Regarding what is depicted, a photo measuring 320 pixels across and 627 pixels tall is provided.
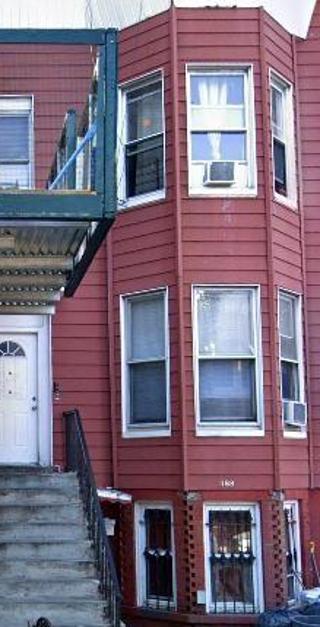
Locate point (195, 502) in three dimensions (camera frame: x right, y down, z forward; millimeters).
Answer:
(410, 2212, 11371)

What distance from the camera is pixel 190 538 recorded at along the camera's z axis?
11.3m

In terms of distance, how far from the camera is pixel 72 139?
26.4ft

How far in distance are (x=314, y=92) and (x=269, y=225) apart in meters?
2.19

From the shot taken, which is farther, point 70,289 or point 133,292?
point 133,292

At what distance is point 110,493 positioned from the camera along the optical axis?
38.1 feet

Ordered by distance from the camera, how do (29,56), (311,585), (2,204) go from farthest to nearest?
(311,585) → (29,56) → (2,204)

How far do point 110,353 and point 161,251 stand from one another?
151 cm

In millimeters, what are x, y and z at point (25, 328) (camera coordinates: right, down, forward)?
(-1729, 197, 12475)

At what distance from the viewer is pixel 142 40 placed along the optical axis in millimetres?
12449

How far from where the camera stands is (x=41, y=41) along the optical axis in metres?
6.53

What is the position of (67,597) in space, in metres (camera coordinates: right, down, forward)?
(-0.87, 2.69, 9.18)

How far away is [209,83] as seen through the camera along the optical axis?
40.4 feet

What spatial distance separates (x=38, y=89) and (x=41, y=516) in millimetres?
4493

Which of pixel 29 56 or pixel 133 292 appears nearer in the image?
pixel 29 56

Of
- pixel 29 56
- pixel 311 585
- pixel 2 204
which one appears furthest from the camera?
pixel 311 585

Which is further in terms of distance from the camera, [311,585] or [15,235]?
[311,585]

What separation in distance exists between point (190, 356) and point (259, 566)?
259 centimetres

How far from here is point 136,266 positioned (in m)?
12.3

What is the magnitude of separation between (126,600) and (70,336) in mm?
3361

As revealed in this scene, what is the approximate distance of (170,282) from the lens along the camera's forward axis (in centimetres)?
1186

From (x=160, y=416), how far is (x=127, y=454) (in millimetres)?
625

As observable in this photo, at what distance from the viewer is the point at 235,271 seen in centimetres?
1188
